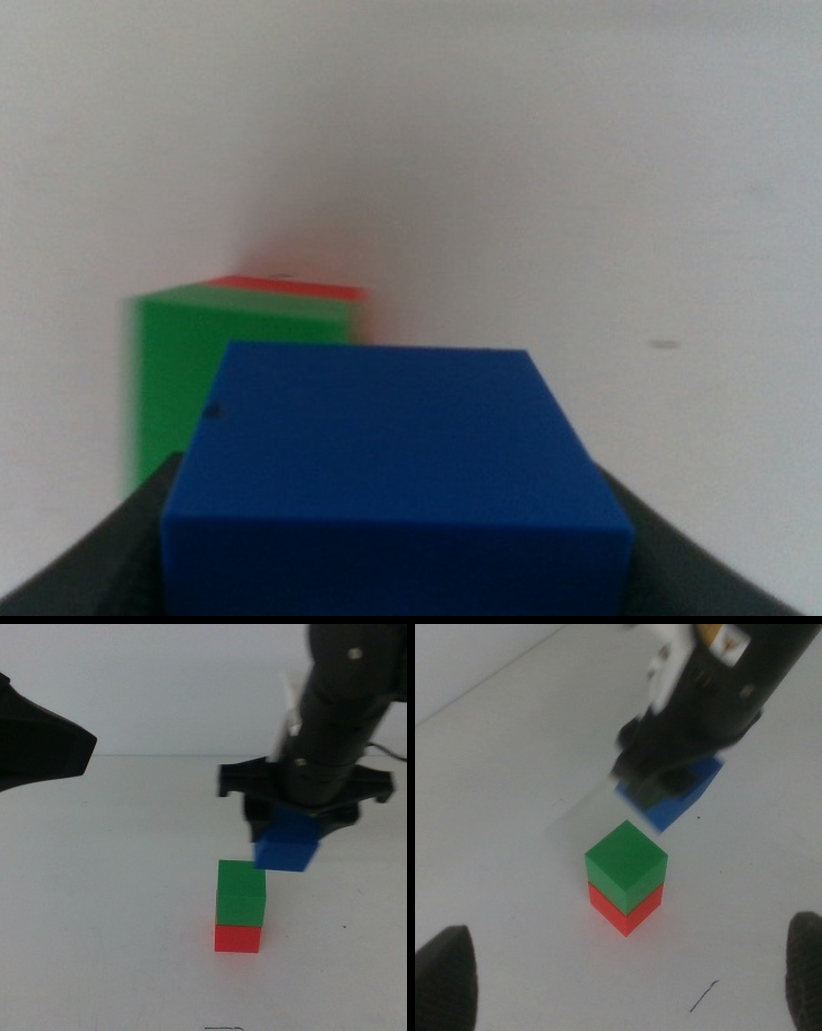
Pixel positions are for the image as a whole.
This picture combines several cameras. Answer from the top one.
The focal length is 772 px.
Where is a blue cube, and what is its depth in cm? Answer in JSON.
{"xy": [394, 471], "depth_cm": 10.0}
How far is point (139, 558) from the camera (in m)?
0.09
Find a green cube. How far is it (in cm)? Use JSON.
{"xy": [196, 350], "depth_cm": 17.8}
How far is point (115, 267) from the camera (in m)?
0.28
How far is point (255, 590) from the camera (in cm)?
9.0
